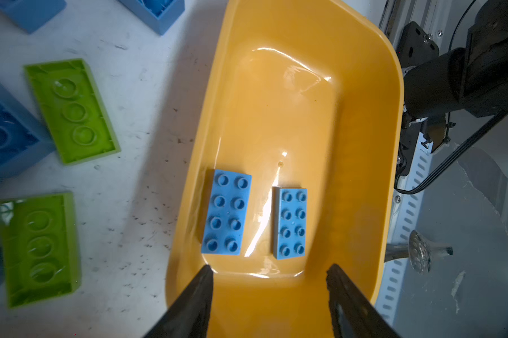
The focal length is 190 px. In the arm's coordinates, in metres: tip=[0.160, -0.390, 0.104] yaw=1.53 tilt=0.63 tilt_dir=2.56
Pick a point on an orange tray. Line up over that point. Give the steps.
Orange tray: at (392, 88)
Spot straight below the gripper: (238, 235)
Gap right in the picture: about 0.135 m
Gap up in the picture: about 0.124 m
Picture right, in the arm's axes = (cos(yaw), sin(yaw)) = (cos(1.53), sin(1.53)) = (0.041, 0.999)
Picture up, in the arm's axes = (-sin(yaw), cos(yaw)) = (-0.999, 0.041)
Move = gap right * picture right + gap up * picture up = 0.135 * (0.041, 0.999) + 0.124 * (-0.999, 0.041) = (-0.118, 0.140) m
Target = tip + move = (0.160, -0.390) + (-0.118, 0.140) = (0.042, -0.250) m
Length of the move = sqrt((-0.118)^2 + 0.140^2) = 0.183 m
Lined up before moving (within 0.02 m)? 0.183 >= 0.02, so no
